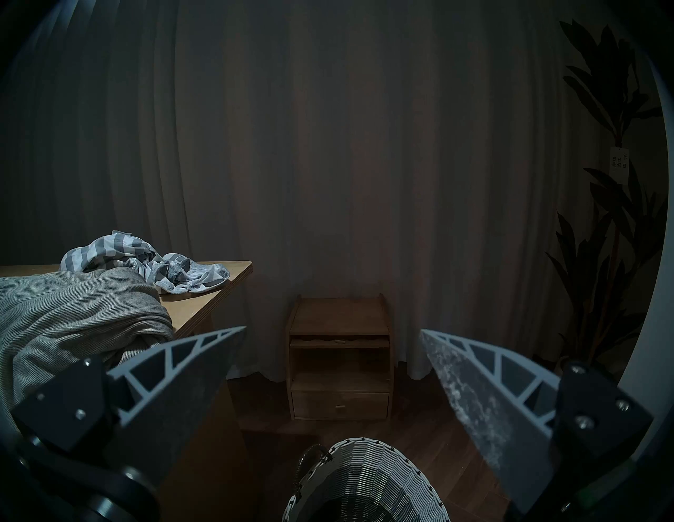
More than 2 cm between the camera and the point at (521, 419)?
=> yes
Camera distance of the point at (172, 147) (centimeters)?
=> Around 95.9 cm.
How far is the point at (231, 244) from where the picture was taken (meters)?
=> Depth: 1.090 m.
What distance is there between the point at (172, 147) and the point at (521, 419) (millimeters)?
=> That's roughly 1244 mm.
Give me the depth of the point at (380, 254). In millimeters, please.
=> Estimated at 1109 mm.
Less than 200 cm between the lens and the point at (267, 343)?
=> yes
